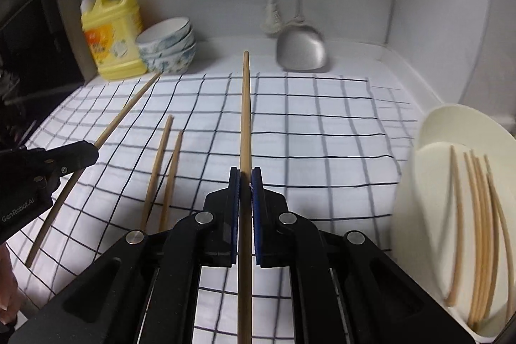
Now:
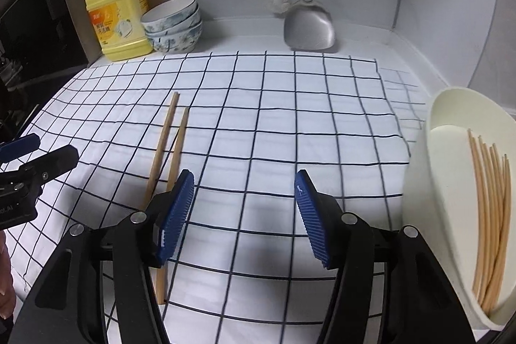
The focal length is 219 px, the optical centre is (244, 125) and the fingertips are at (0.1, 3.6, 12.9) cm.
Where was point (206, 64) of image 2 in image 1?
[199, 87]
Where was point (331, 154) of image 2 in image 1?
[321, 177]
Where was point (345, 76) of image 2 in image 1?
[336, 96]
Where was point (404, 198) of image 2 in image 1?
[392, 218]
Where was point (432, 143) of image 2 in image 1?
[421, 161]
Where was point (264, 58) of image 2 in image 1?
[256, 80]
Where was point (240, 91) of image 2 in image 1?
[232, 114]
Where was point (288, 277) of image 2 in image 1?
[278, 296]
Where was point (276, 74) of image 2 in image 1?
[268, 97]
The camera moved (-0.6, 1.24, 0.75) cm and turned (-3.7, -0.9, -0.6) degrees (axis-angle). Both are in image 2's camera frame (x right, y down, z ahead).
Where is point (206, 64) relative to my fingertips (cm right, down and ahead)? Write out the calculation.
Same point in image 1: (199, 87)
Lens distortion: small
Corrected for the turn = (199, 87) rotated by (3.7, 0.9, 0.6) degrees = (202, 72)
Parallax in y = 72 - 64 = 8 px, too small to triangulate
Depth: about 35.3 cm
Right of the camera: about -6.3 cm
Down from the camera: about -10.1 cm
Offset = (right, down, depth) - fingertips = (-6.3, -10.1, 35.3) - (0.1, 3.6, 12.9) = (-6.4, -13.7, 22.4) cm
Between the fingers? no
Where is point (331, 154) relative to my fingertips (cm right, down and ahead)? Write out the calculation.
Same point in image 1: (321, 177)
Lens distortion: small
Corrected for the turn = (321, 177) rotated by (3.7, 0.9, 0.6) degrees = (323, 163)
Parallax in y = 163 - 154 = 9 px, too small to triangulate
Depth: about 22.2 cm
Right of the camera: about 9.4 cm
Down from the camera: about 3.1 cm
Offset = (right, down, depth) - fingertips = (9.4, 3.1, 22.2) - (0.1, 3.6, 12.9) = (9.3, -0.5, 9.3) cm
Between the fingers? no
